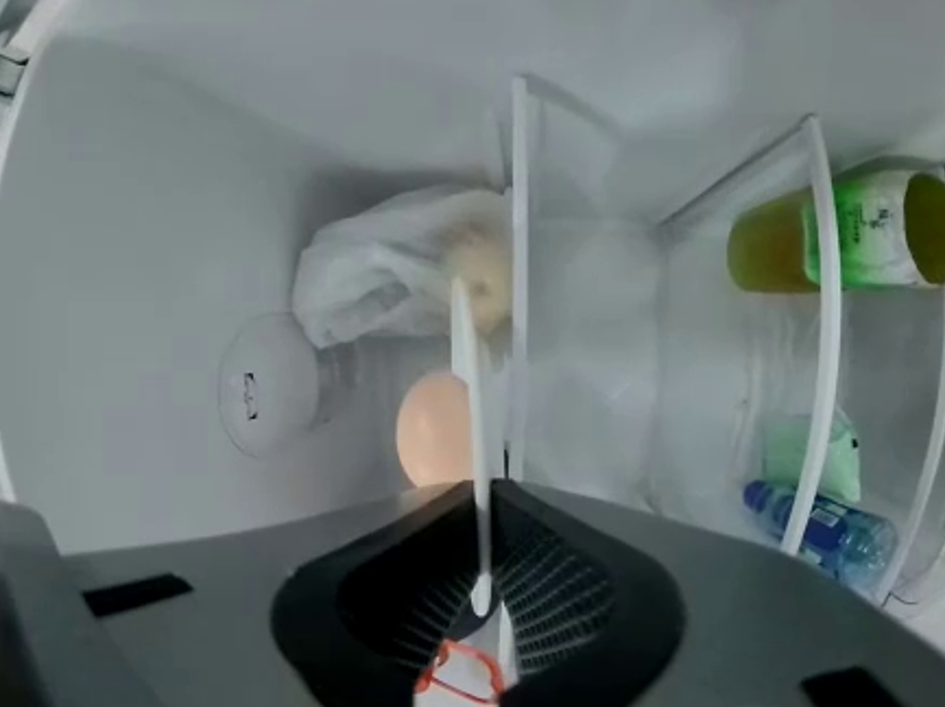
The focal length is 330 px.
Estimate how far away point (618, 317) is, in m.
0.435
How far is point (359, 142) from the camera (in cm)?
23.1
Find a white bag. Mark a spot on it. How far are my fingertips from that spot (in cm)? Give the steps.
Where the fingertips would meet: pixel (466, 485), depth ≈ 10.7 cm
White bag: pixel (378, 271), depth ≈ 26.8 cm
Ahead = object depth − fingertip depth = 26.8 − 10.7 = 16.1 cm
Right of the fingertips ≈ -8.5 cm
Down from the fingertips ≈ -10.3 cm
Distance = √(ahead² + right² + down²) = √(16.1² + (-8.5)² + (-10.3)²) = 20.9 cm
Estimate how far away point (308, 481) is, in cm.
30.0
